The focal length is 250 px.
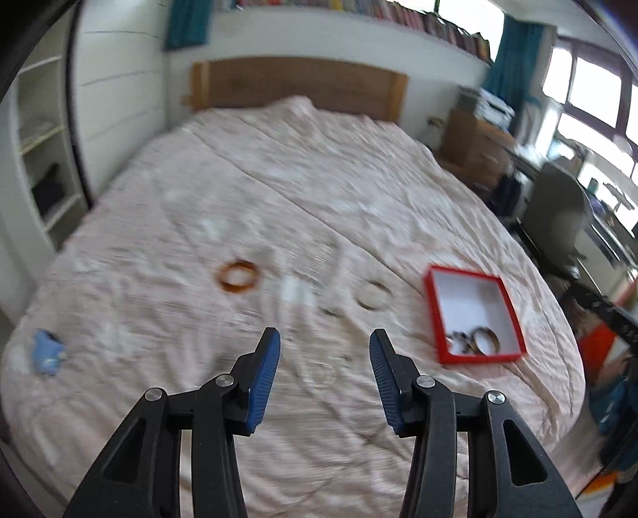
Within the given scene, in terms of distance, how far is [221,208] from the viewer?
1.879 ft

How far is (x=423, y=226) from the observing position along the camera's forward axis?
629mm

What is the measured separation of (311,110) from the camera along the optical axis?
1.234 meters

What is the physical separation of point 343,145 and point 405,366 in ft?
3.759

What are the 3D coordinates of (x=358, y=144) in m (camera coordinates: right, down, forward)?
(0.166, -0.621, 1.078)

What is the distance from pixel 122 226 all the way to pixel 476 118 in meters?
2.103

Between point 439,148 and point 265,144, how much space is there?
1.615 m

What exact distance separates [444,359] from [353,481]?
235 millimetres

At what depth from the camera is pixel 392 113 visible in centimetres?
153.7

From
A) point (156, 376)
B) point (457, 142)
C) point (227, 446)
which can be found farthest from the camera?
point (457, 142)

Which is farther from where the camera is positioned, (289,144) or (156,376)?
(289,144)

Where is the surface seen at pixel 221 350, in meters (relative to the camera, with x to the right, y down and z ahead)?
(-0.154, 0.119, 0.331)

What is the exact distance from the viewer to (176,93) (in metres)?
1.244

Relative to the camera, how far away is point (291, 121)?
1127 millimetres

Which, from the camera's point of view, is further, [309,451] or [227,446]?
[309,451]

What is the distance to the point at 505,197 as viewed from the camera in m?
1.437

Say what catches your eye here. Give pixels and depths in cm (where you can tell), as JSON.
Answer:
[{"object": "quilt", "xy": [279, 191], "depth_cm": 66.0}, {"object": "chain", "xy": [315, 254]}, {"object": "red box", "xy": [434, 315], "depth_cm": 41.2}, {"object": "amber bangle", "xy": [238, 276]}, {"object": "dark bangle", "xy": [486, 340]}, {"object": "thin metal bangle", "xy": [373, 297]}]

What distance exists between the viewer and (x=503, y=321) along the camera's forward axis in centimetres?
42.9
